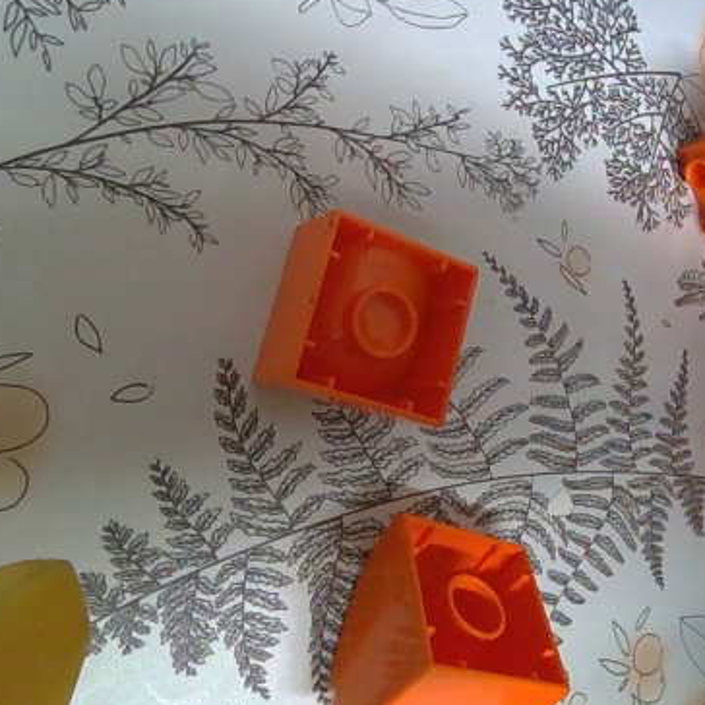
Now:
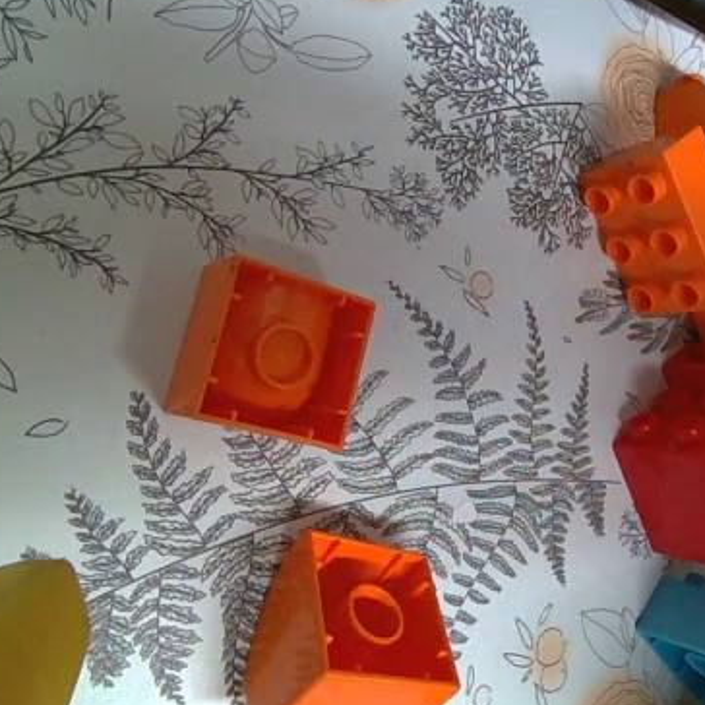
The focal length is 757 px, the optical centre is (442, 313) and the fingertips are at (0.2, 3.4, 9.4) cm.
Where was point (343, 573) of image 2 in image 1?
[439, 561]
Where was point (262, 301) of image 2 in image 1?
[360, 262]
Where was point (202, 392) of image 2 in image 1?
[298, 356]
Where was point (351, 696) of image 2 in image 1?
[453, 694]
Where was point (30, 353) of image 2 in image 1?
[116, 312]
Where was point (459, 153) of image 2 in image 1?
[557, 121]
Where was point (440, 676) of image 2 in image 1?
[547, 677]
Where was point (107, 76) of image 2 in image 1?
[200, 25]
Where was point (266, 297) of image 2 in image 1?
[364, 258]
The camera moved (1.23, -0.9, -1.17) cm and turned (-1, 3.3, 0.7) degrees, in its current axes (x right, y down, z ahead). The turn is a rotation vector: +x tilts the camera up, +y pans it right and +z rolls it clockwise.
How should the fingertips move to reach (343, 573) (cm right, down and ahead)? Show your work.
In image 1: (439, 561)
Lens distortion: small
Without the rotation = (439, 561) rotated by (1, -3.3, -0.7) degrees = (398, 547)
Shift in x = 398 - 343 = 55 px
Pixels from centre = 398 - 442 = -44 px
Depth = (focal length * move right - pixels from centre * move ahead) / shift = (757 * 1.23 - (-44) * (-1.17)) / 55 = (931.11 - 51.48) / 55 = 879.63 / 55 = 16.0 cm
Right of the camera = (x - centre x) * depth / focal length = (343 - 442) * 16.0 / 757 = -2.1 cm
Down from the camera = (y - centre y) * depth / focal length = (573 - 313) * 16.0 / 757 = 5.5 cm
Offset = (right, down, depth) - fingertips = (-2.1, 5.5, 16.0) - (0.2, 3.4, 9.4) = (-2.3, 2.1, 6.6) cm
Would closing now pinch that exact spot? no
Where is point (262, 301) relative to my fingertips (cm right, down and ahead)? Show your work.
In image 1: (360, 262)
Lens distortion: small
Without the rotation = (360, 262) rotated by (1, -3.3, -0.7) degrees = (315, 250)
Shift in x = 315 - 262 = 53 px
Pixels from centre = 315 - 442 = -127 px
Depth = (focal length * move right - pixels from centre * move ahead) / shift = (757 * 1.23 - (-127) * (-1.17)) / 53 = (931.11 - 148.59) / 53 = 782.52 / 53 = 14.8 cm
Right of the camera = (x - centre x) * depth / focal length = (262 - 442) * 14.8 / 757 = -3.5 cm
Down from the camera = (y - centre y) * depth / focal length = (301 - 313) * 14.8 / 757 = -0.2 cm
Offset = (right, down, depth) - fingertips = (-3.5, -0.2, 14.8) - (0.2, 3.4, 9.4) = (-3.7, -3.6, 5.4) cm
Would closing now pinch that exact spot? no
